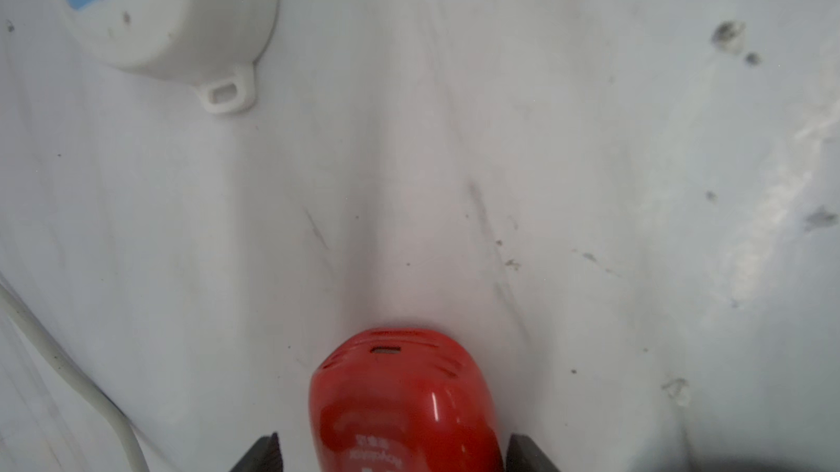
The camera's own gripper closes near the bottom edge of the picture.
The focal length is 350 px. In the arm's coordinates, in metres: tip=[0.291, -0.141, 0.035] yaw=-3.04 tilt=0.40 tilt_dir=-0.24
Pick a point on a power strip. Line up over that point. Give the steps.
Power strip: pixel (169, 6)
Where the gripper would land: (396, 457)
Offset right in the image ≈ -0.050 m
Offset up in the image ≈ 0.102 m
Image right, in the arm's axes = (cos(yaw), sin(yaw)) = (cos(-3.04), sin(-3.04)) = (-0.995, -0.101)
Image up, in the arm's axes = (-sin(yaw), cos(yaw)) = (0.101, -0.995)
Move = offset right × image right + offset up × image up = -0.050 × (-0.995, -0.101) + 0.102 × (0.101, -0.995) = (0.060, -0.096) m
Goal = tip + move = (0.291, -0.141) + (0.060, -0.096) = (0.351, -0.237) m
Distance to move = √(0.060² + (-0.096)²) = 0.113 m
Lined up before the move (within 0.02 m)? 0.113 ≥ 0.02, so no
